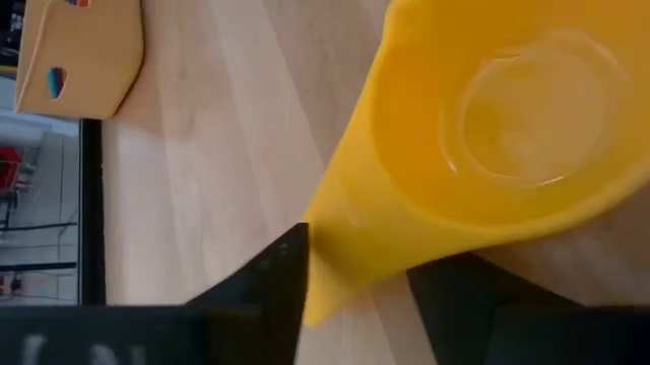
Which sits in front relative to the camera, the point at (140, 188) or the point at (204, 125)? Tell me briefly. The point at (204, 125) sits closer.
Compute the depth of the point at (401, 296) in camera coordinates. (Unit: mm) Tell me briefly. I'd estimate 113 mm.
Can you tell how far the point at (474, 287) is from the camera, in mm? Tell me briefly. It's about 65 mm away.
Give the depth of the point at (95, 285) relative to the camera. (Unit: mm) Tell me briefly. Somewhere near 322 mm.
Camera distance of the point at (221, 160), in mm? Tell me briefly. About 203 mm.
